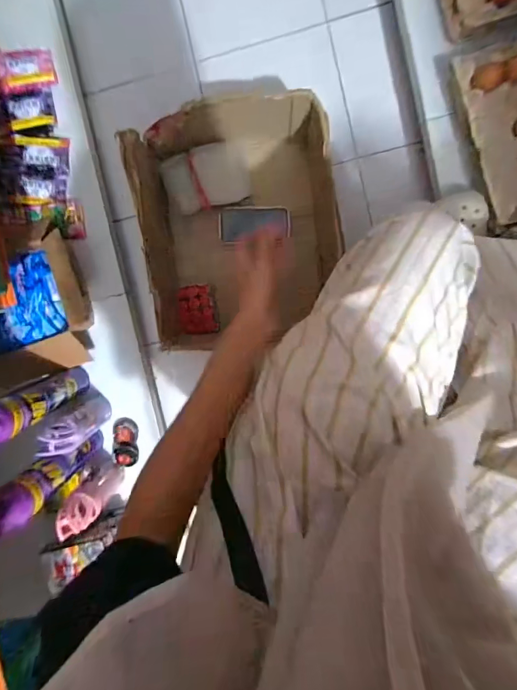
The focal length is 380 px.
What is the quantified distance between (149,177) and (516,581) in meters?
0.738

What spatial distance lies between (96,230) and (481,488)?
75.5cm

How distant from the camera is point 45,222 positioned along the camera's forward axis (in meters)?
0.720

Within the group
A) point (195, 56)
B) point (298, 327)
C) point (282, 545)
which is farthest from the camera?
point (195, 56)

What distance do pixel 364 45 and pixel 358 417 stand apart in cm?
79.1

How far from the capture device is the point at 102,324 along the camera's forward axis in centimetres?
77.9

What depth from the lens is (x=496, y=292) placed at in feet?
1.874

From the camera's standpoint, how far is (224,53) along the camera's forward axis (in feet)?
2.520

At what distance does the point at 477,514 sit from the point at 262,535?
22.4cm

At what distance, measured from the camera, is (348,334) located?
0.381m

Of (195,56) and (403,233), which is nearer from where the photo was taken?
(403,233)

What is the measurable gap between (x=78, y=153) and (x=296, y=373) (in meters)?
0.679

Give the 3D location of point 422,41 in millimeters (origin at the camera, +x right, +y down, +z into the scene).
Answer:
(301, -559, 650)

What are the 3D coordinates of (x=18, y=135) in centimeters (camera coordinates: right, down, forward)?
(-48.1, -41.9, 68.6)

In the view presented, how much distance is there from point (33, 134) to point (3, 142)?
0.190 feet

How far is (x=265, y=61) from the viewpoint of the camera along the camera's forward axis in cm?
77.8

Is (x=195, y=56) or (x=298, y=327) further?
(x=195, y=56)

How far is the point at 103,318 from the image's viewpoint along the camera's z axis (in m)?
0.779

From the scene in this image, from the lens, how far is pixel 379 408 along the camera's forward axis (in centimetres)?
37.9

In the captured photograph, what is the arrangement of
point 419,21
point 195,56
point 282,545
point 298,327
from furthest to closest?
point 195,56 > point 419,21 > point 298,327 > point 282,545

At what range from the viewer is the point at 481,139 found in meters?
0.620

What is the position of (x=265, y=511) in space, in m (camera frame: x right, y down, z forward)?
(0.005, 0.154, 0.387)
